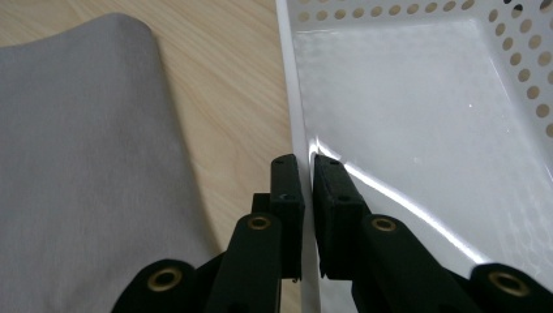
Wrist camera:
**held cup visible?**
no

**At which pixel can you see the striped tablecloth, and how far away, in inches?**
no striped tablecloth in view

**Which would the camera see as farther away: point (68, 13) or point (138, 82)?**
point (68, 13)

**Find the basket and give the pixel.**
(403, 98)

